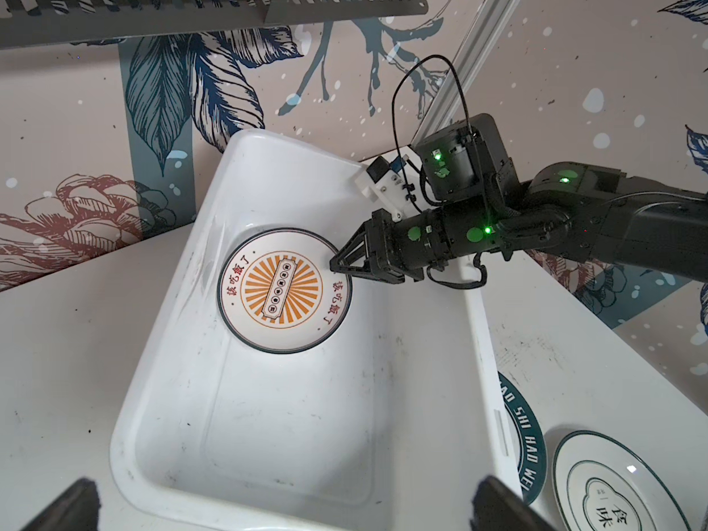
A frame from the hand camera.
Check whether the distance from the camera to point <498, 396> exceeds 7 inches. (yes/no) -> yes
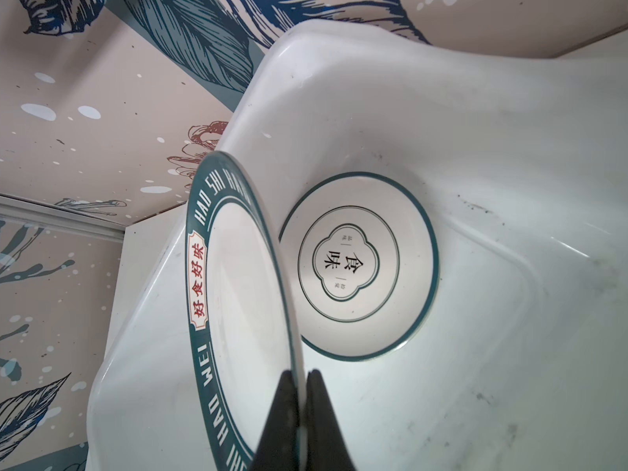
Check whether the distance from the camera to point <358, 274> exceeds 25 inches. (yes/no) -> no
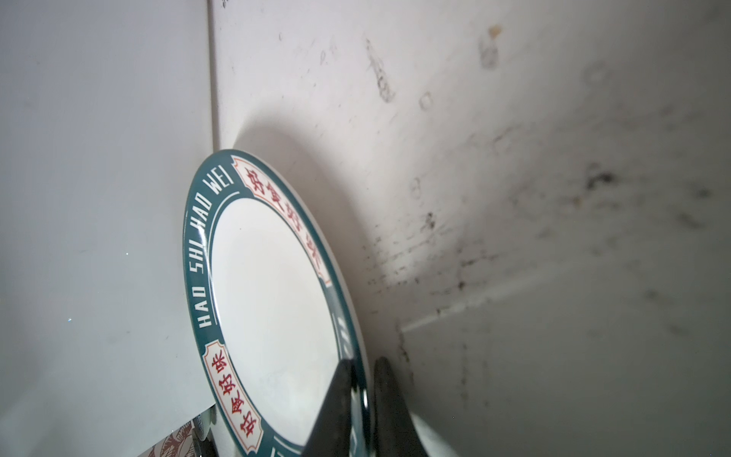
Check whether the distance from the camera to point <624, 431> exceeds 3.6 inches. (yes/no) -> no
